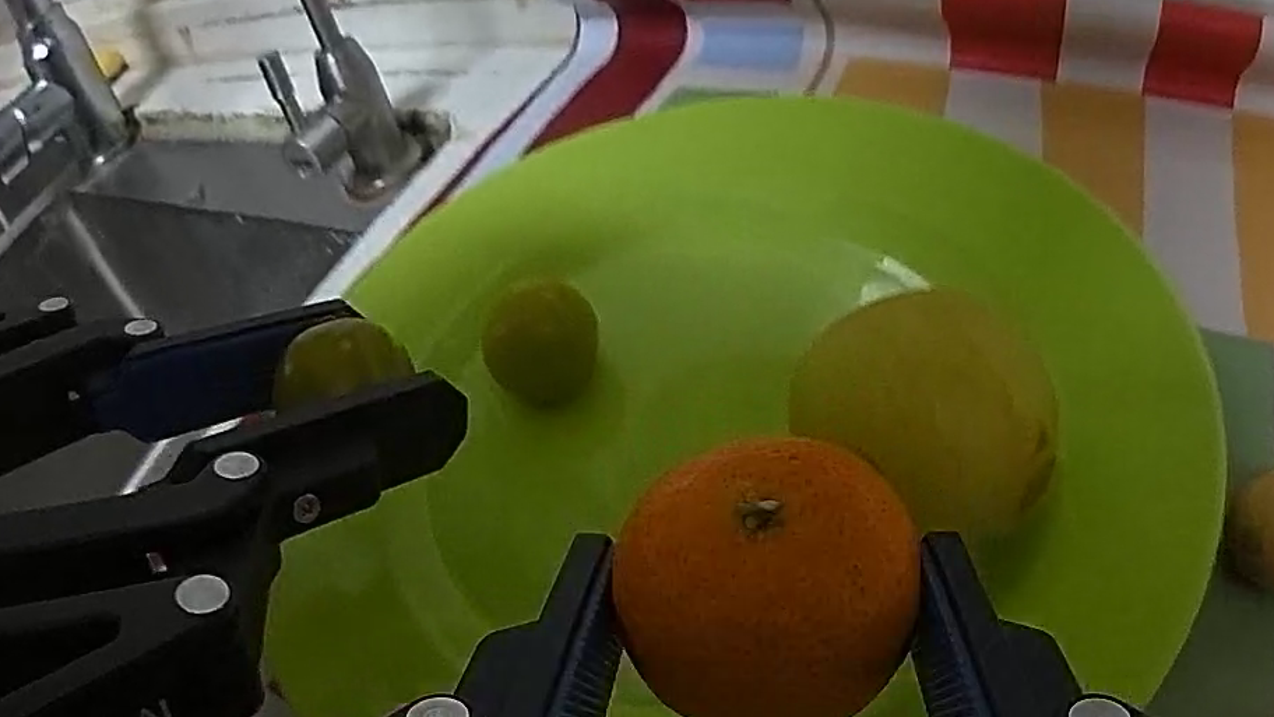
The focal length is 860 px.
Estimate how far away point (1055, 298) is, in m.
0.197
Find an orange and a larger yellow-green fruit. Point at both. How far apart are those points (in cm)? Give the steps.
Orange: pixel (764, 586), depth: about 9.7 cm
Larger yellow-green fruit: pixel (929, 404), depth: about 14.2 cm
Difference in the image plane: about 3.2 cm
Depth difference = 14.2 - 9.7 = 4.5 cm
Distance = sqrt(difference in the image plane^2 + depth difference^2) = sqrt(3.2^2 + 4.5^2) = 5.5 cm
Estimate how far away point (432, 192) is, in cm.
29.3
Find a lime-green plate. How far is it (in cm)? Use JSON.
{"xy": [755, 187], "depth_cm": 24.5}
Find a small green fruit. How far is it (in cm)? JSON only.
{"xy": [342, 358], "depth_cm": 14.3}
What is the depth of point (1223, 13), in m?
0.239
